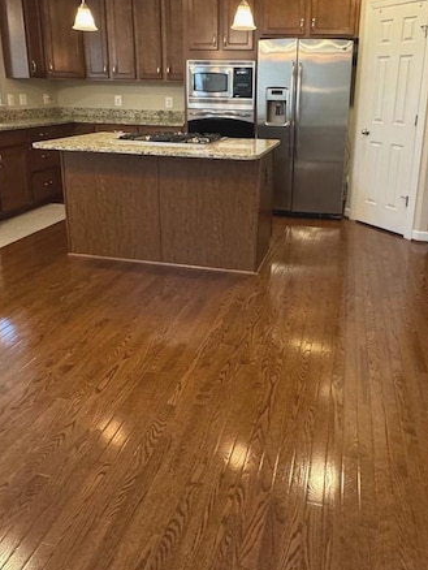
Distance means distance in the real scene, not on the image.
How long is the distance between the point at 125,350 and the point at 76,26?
2.25m

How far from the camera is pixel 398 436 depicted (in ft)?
6.07

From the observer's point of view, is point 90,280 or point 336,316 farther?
point 90,280

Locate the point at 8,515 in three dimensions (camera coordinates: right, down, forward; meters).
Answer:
(-0.64, 0.70, 1.64)

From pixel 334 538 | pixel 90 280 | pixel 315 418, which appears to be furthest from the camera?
pixel 90 280

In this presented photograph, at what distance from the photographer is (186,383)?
220 centimetres

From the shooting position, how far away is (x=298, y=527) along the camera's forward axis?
5.03 feet

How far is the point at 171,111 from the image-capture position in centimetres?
545

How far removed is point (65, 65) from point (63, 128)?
767 mm

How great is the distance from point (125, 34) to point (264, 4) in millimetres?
1852

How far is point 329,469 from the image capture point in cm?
172

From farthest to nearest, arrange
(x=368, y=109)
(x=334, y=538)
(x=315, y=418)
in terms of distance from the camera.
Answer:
(x=368, y=109) > (x=315, y=418) > (x=334, y=538)

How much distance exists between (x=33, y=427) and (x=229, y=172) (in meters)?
1.91

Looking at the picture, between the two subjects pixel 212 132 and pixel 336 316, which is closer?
pixel 336 316

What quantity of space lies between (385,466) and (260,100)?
3698 mm

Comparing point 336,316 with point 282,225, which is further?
point 282,225

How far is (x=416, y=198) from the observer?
12.3 feet

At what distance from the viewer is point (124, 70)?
5.17 meters

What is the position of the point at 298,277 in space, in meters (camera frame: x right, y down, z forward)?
(0.63, -0.08, 3.20)

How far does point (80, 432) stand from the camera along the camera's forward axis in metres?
1.96

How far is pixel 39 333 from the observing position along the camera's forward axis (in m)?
2.65

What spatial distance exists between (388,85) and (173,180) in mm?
2280

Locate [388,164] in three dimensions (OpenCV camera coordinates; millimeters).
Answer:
(1693, -1178, 3956)
